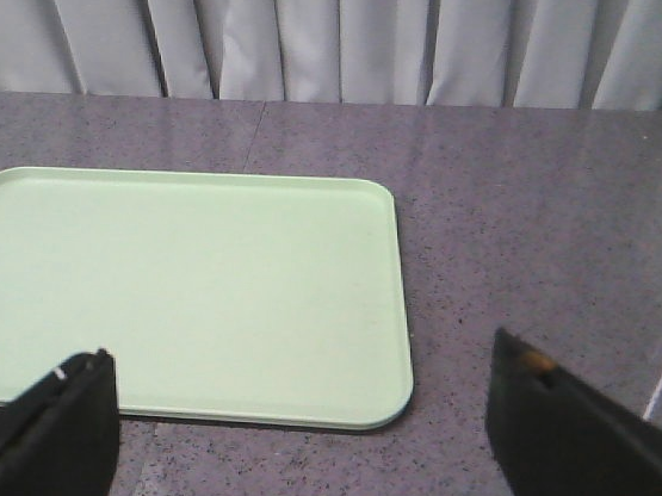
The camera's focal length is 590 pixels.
<question>Is the tray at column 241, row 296 at a distance of less than 50 centimetres from the tips of the gripper fingers?</question>
<answer>Yes</answer>
